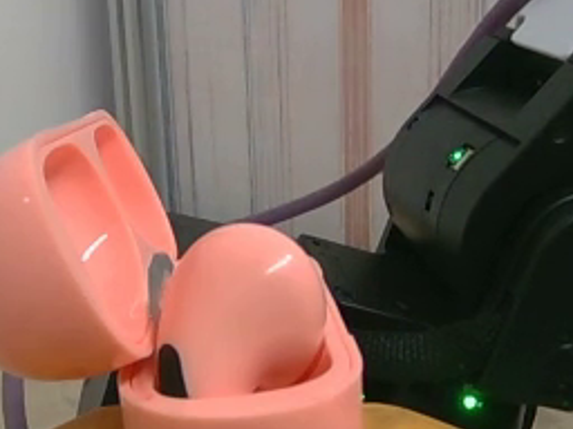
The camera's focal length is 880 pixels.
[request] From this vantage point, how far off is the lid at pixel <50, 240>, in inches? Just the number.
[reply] 2.9
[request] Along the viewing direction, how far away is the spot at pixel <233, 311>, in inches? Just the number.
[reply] 2.9
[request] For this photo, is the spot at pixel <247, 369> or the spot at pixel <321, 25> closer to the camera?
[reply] spot at pixel <247, 369>
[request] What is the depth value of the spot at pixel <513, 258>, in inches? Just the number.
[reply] 8.7
